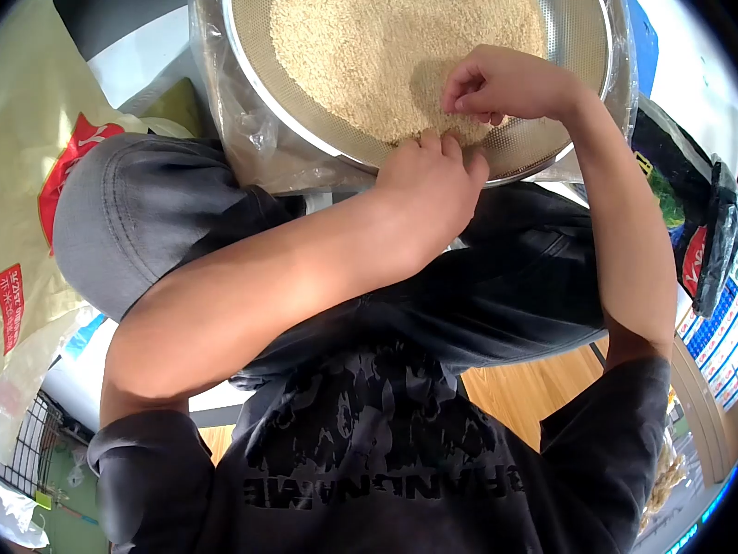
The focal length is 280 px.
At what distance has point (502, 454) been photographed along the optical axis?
15.8 cm

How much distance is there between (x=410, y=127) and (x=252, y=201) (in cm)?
18.3

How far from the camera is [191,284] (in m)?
0.144

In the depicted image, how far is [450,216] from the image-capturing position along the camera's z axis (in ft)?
0.637

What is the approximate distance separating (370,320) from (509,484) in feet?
0.819

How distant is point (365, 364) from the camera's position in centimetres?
24.7

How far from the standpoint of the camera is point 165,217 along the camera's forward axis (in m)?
0.148

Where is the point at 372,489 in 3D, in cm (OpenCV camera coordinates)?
(0.6, 14.6, 15.5)

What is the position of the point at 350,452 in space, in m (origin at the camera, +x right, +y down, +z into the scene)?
(-0.012, 0.139, 0.192)

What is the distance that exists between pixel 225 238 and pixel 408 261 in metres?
0.137

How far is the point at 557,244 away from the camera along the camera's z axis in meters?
0.248

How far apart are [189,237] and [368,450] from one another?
8.28 inches

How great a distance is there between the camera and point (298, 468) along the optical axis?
0.156m

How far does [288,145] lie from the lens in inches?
10.57

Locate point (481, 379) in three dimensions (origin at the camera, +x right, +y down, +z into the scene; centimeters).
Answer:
(39.5, 34.9, 87.6)

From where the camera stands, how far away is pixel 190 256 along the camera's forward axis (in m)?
0.170
